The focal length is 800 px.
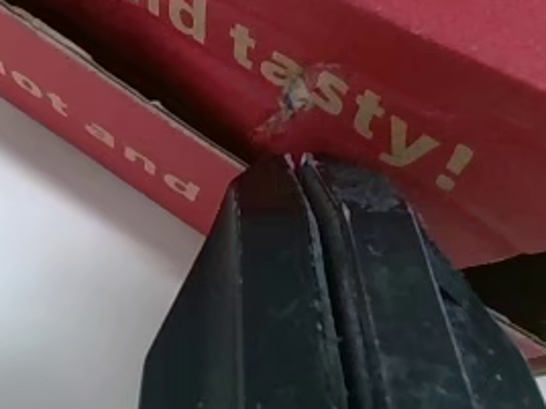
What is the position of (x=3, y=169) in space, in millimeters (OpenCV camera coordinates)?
(-55, -7, 164)

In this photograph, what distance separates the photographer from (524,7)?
0.077m

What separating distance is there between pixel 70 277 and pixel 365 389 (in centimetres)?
10.9

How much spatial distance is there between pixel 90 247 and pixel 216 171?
6.4cm

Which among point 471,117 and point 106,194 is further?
point 106,194

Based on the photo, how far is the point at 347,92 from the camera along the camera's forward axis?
89 mm

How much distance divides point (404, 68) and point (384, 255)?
0.77 inches

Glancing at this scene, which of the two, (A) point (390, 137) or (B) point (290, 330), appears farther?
(A) point (390, 137)

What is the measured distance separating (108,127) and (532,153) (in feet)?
0.216

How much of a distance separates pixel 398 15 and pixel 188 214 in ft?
0.265

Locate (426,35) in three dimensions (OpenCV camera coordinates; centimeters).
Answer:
(1.4, -1.6, 7.5)

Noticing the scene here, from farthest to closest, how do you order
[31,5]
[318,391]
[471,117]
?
[31,5], [471,117], [318,391]

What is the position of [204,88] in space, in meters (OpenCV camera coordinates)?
(-0.009, -0.015, 0.105)

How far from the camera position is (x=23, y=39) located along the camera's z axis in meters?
0.112

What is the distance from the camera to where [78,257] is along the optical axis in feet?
0.538

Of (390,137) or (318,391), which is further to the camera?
(390,137)

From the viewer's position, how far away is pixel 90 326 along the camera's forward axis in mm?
161

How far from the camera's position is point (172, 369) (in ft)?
0.224

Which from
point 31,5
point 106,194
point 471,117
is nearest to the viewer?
point 471,117

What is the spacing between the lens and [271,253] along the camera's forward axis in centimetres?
7.3

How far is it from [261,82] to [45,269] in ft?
0.267

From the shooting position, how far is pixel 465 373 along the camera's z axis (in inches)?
2.57

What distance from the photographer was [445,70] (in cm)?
7.7
